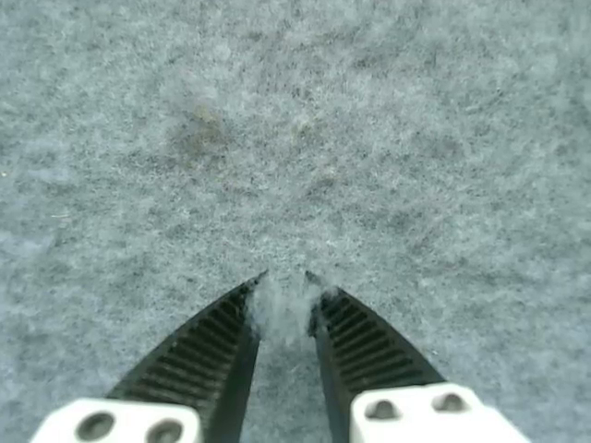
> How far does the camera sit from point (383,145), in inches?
5.4
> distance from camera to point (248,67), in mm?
142
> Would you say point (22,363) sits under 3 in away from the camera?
No
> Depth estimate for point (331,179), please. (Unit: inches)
5.4
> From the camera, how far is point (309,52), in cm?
14.2
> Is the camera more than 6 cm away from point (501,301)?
Yes
